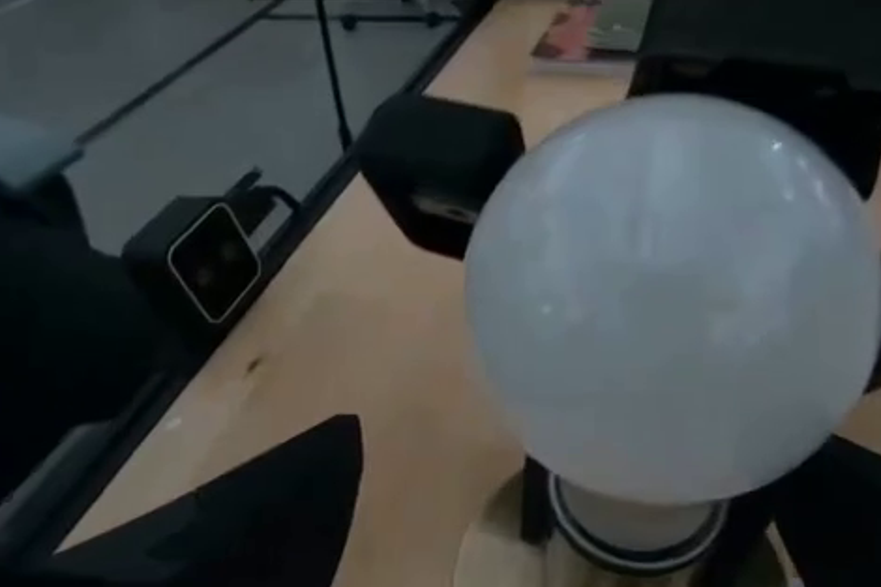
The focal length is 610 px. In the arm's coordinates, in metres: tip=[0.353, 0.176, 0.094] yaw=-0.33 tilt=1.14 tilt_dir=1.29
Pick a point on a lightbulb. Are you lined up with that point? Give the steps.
Lightbulb: at (673, 284)
Spot straight below the gripper: (558, 436)
Offset right in the image: about 0.013 m
Offset up in the image: about -0.013 m (as if seen from straight overhead; perspective puts the point's pixel above the landing spot)
Image right, in the arm's axes = (cos(yaw), sin(yaw)) = (cos(-0.33), sin(-0.33)) = (0.946, -0.324)
Image up, in the arm's axes = (-sin(yaw), cos(yaw)) = (0.324, 0.946)
Move = offset right * image right + offset up * image up = 0.013 * (0.946, -0.324) + (-0.013) * (0.324, 0.946) = (0.008, -0.017) m
New position = tip + move = (0.353, 0.176) + (0.008, -0.017) = (0.361, 0.159) m
Distance to move = sqrt(0.008^2 + (-0.017)^2) = 0.019 m
Lined up (within 0.02 m)? 0.019 < 0.02, so yes
